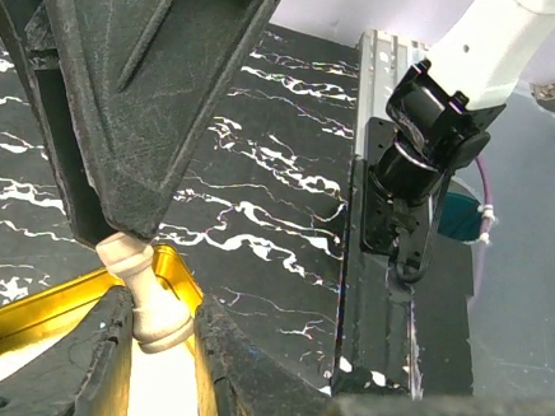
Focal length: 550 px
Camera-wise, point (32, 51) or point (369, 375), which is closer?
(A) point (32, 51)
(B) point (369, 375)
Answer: A
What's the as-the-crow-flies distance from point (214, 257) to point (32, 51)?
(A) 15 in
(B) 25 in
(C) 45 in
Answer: A
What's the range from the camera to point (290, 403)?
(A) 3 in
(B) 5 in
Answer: A
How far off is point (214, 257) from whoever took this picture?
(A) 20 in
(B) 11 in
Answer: A
